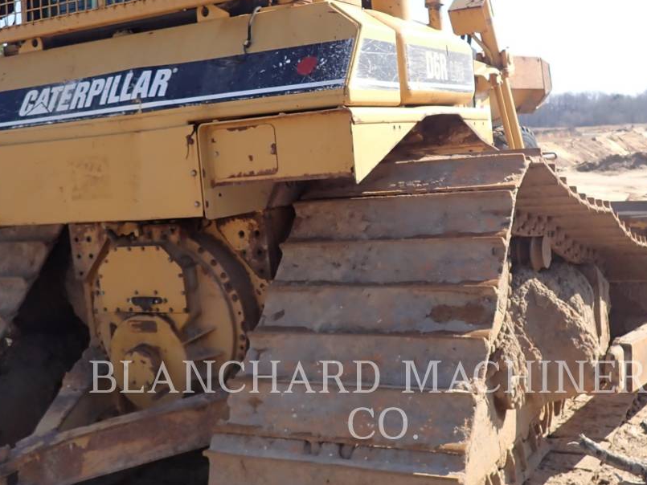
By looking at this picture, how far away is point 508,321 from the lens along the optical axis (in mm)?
3383

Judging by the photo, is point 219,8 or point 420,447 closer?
point 420,447

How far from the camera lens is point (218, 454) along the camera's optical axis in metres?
2.94

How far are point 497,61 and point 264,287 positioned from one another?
3.53m

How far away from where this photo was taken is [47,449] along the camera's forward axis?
10.7ft

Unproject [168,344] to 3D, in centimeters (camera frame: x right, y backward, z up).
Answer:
(-63, -373, -42)

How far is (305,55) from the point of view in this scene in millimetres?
3143

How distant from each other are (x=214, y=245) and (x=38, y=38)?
1280 mm

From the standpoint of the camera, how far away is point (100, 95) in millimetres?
3527

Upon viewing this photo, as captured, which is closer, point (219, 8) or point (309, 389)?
point (309, 389)

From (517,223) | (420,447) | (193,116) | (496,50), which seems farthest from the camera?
(496,50)

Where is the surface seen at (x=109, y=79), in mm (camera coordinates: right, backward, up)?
(-847, -3542, 650)

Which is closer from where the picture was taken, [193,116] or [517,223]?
[193,116]

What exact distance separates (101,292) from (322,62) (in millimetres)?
1535

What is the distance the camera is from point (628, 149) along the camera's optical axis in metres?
36.6

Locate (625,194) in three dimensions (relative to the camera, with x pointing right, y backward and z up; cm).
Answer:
(667, -1941, 105)

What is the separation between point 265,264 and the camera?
3682 mm

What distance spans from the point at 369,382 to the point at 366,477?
0.97 ft

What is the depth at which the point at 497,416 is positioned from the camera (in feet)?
10.5

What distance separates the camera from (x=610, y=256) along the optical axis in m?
5.18

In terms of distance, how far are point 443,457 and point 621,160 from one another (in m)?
28.1

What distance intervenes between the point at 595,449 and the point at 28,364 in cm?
257

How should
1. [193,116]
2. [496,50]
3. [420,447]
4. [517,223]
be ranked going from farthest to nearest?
1. [496,50]
2. [517,223]
3. [193,116]
4. [420,447]
